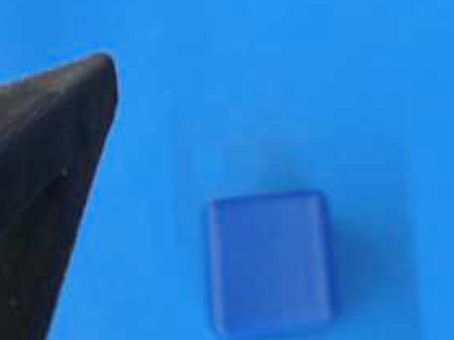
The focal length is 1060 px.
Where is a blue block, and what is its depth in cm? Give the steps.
Pixel: (269, 239)
Edges: (264, 195), (275, 334)
Size in pixels = √((275 − 264)² + (334 − 195)²) = 139 px
Real size ≈ 4.1 cm
Distance from the camera = focal length × real size / size in pixels = 1060 × 4.1 / 139 = 31.3 cm
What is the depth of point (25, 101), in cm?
12.6
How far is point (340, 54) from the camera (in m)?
0.384
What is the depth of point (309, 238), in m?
0.323
